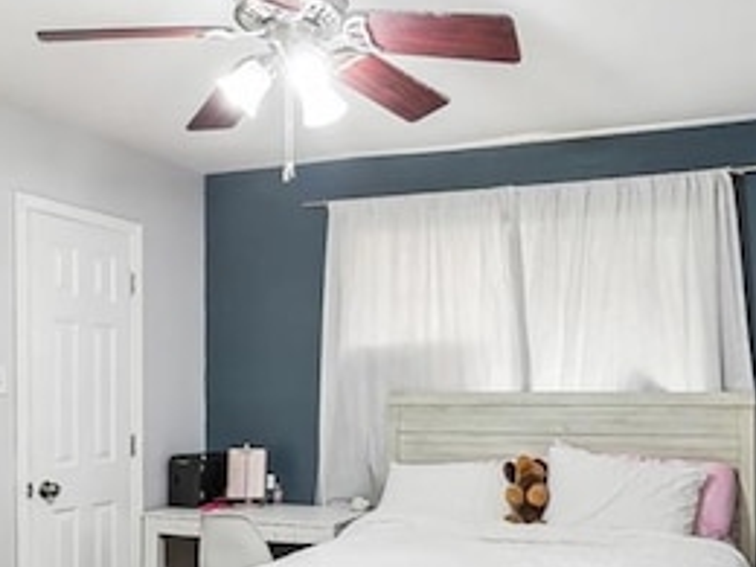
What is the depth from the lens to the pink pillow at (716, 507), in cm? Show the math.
Edge pixels: (722, 463), (713, 539)
Physical size across the view ≈ 29.4 cm
Size in the image = sqrt((722 - 713)^2 + (539 - 463)^2) = 77 px
Focal length ≈ 910 px
Distance = focal length * physical size / size in the image = 910 * 29.4 / 77 = 347.5 cm
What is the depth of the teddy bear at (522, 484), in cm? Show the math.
Edge pixels: (525, 453), (525, 524)
Physical size across the view ≈ 27.3 cm
Size in the image = 524 - 453 = 71 px
Distance = focal length * physical size / size in the image = 910 * 27.3 / 71 = 349.9 cm
